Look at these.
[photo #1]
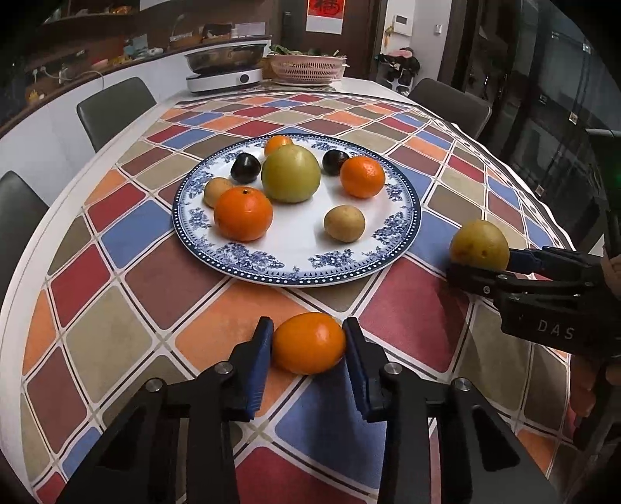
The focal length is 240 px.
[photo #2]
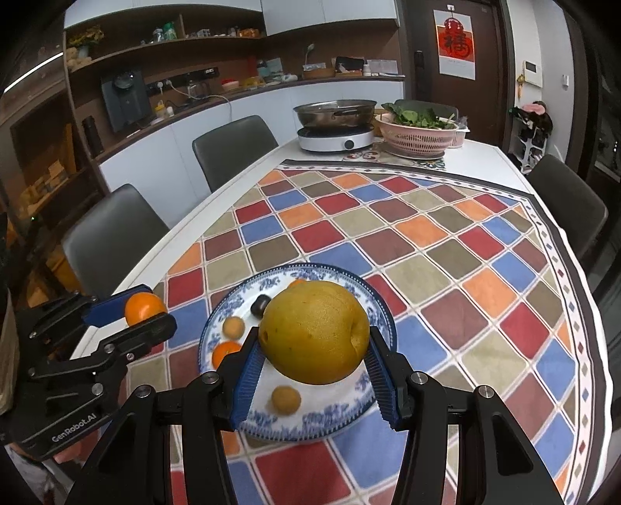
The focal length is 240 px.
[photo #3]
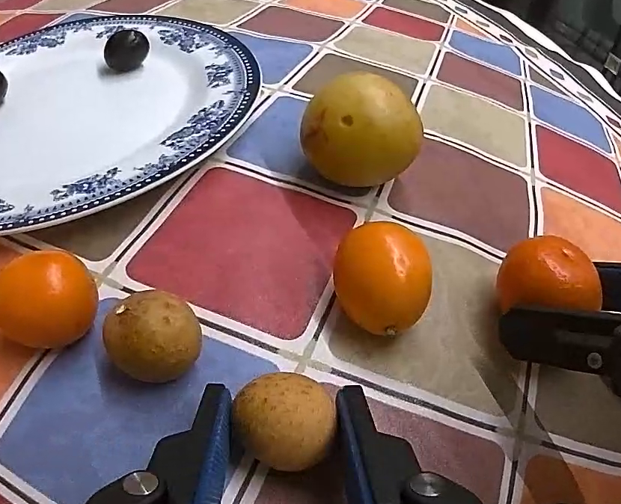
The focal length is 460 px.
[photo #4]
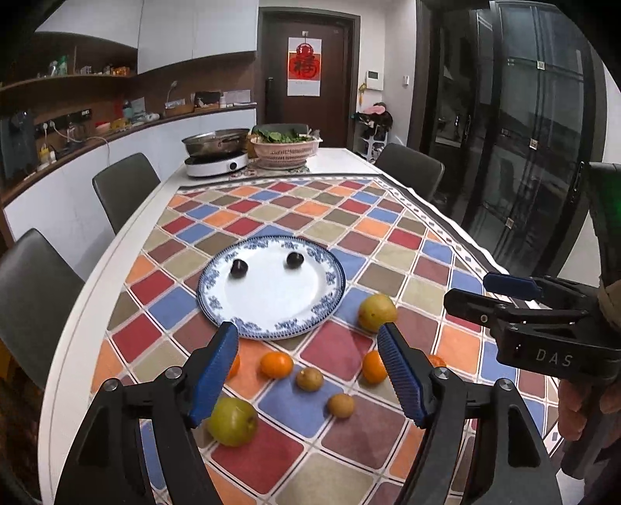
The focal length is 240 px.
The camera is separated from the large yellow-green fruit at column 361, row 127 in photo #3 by 16.5 cm.
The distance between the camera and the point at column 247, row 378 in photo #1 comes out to 7.7 cm.
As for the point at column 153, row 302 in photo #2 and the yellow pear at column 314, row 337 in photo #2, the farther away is the point at column 153, row 302 in photo #2.
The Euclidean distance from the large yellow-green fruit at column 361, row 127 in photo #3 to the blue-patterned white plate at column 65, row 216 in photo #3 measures 11.2 cm.
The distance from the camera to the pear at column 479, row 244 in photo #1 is 12.9 cm.
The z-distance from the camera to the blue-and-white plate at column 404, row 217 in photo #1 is 18.0 cm.
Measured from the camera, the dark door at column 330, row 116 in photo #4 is 213.6 cm away.
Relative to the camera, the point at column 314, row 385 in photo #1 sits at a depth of 11.2 cm.
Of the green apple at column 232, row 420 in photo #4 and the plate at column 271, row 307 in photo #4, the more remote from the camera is the plate.
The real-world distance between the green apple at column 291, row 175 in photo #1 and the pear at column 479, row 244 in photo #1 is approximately 14.4 cm.
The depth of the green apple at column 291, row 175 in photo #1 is 17.0 cm.
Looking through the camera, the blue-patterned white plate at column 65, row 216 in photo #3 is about 14.7 cm away.
